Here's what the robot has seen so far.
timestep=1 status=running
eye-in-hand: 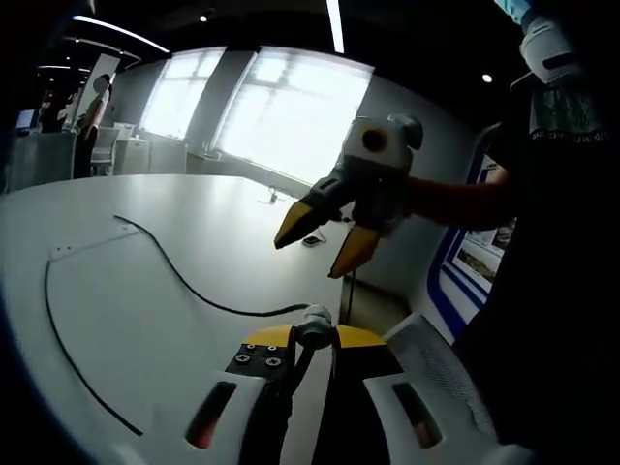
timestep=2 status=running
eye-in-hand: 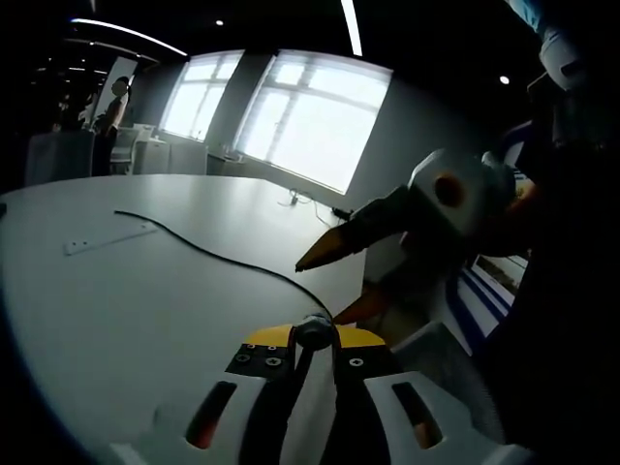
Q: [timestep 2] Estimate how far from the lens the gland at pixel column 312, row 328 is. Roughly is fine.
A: Roughly 10 cm from the viewpoint.
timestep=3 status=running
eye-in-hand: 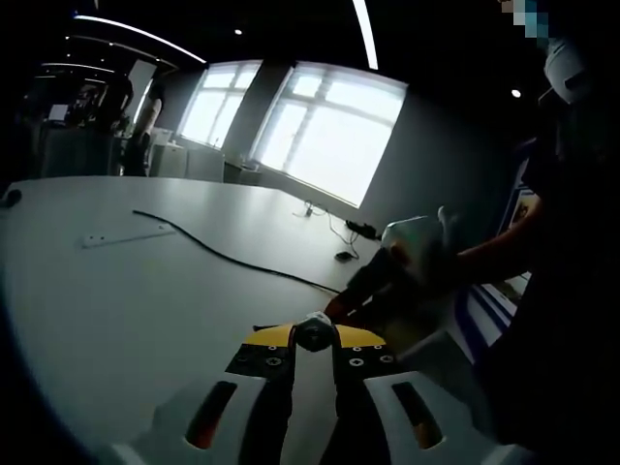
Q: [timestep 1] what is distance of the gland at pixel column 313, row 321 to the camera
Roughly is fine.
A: I'd estimate 11 cm.
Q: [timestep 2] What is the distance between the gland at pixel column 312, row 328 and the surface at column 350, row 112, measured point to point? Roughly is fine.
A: 250 cm
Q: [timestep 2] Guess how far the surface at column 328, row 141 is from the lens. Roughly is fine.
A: Roughly 223 cm from the viewpoint.
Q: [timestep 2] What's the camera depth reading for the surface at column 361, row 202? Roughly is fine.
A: The depth is 219 cm.
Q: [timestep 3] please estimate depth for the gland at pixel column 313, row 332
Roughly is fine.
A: It's 11 cm away.
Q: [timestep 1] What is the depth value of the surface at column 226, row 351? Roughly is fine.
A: Roughly 26 cm.
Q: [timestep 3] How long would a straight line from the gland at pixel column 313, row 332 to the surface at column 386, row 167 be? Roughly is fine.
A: My estimate is 226 cm.
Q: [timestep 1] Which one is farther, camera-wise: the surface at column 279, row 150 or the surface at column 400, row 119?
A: The surface at column 279, row 150, by depth.
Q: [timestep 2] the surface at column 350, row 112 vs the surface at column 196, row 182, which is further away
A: The surface at column 350, row 112 is the more distant one.
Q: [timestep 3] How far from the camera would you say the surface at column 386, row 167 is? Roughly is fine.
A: The surface at column 386, row 167 sits about 207 cm away.
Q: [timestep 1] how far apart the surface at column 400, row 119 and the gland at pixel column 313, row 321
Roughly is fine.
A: Somewhere around 22 cm.
